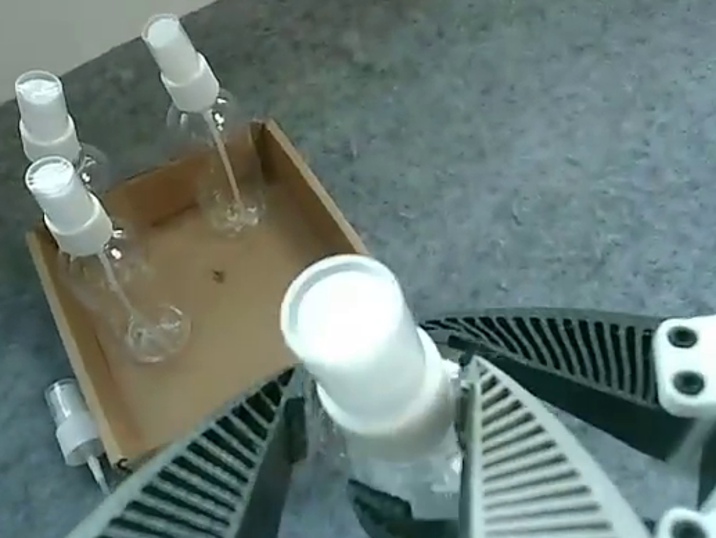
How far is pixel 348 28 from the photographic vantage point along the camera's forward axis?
46.0cm

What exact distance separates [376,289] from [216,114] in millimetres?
213

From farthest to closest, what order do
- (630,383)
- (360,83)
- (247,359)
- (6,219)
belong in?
1. (360,83)
2. (6,219)
3. (247,359)
4. (630,383)

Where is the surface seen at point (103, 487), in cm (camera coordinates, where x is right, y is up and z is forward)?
(-12.5, -10.7, 30.0)

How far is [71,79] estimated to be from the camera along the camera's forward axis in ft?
1.466

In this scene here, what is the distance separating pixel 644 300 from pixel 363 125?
7.81 inches

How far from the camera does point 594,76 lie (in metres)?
0.425

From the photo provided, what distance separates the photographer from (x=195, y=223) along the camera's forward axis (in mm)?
379

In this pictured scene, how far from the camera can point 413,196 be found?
0.384 metres

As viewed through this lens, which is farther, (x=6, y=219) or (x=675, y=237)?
(x=6, y=219)

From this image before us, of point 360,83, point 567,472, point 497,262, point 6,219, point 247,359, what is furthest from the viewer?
point 360,83

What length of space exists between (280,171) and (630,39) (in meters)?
0.256

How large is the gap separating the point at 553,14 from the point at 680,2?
3.49 inches

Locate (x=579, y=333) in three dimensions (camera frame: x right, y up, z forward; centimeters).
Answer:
(5.9, -1.7, 17.1)

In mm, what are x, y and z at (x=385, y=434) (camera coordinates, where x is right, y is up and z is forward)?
(6, -34, 128)

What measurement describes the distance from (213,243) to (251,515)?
28.8 centimetres

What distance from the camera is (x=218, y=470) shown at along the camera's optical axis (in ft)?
0.326

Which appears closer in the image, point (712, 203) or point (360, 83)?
point (712, 203)

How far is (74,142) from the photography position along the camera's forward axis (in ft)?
0.878

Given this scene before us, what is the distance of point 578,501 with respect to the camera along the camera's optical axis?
89 millimetres

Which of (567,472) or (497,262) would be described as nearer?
(567,472)

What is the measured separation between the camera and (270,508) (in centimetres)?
10.9

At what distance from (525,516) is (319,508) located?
0.749 ft
